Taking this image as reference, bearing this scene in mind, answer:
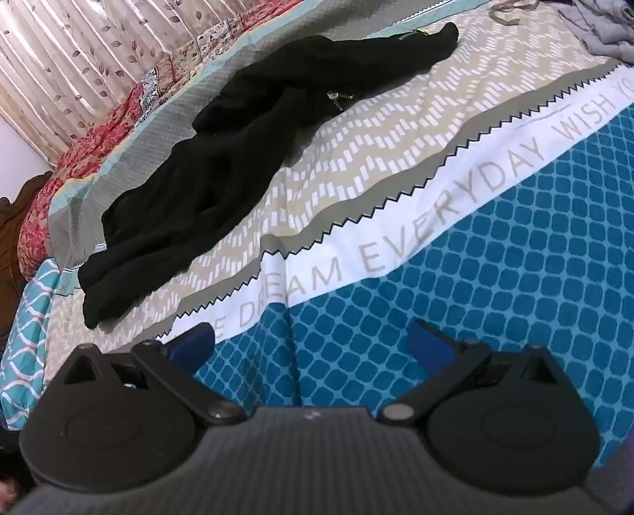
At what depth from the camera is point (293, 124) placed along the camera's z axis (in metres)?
0.29

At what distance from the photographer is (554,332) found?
0.10 meters

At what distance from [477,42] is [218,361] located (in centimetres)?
43.8

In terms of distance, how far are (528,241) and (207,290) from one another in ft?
0.85

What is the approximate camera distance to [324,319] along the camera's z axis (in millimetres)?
185

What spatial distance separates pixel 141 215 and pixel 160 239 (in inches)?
3.78

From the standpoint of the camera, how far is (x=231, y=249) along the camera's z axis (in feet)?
0.92

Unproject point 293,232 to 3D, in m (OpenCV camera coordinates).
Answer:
(-0.016, -0.025, 0.242)

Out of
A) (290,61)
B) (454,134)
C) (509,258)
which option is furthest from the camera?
(290,61)

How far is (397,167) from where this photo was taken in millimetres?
213

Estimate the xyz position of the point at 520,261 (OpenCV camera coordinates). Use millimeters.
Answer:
(110, 0, 130)

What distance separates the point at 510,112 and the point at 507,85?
0.04m

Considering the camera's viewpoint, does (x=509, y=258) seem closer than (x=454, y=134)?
Yes

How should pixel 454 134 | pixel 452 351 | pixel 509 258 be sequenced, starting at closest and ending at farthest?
pixel 452 351, pixel 509 258, pixel 454 134

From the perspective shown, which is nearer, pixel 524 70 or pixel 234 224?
pixel 524 70

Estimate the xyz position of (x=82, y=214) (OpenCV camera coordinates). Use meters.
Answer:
(-0.689, -0.141, 0.680)

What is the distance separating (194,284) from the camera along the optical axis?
286 millimetres

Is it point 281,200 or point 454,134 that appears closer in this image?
point 454,134

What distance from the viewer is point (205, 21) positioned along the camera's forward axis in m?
0.90

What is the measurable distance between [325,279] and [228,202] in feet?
0.51

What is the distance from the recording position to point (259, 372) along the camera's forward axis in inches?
7.24

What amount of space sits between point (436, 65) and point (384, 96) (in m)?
0.08

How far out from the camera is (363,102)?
0.29m
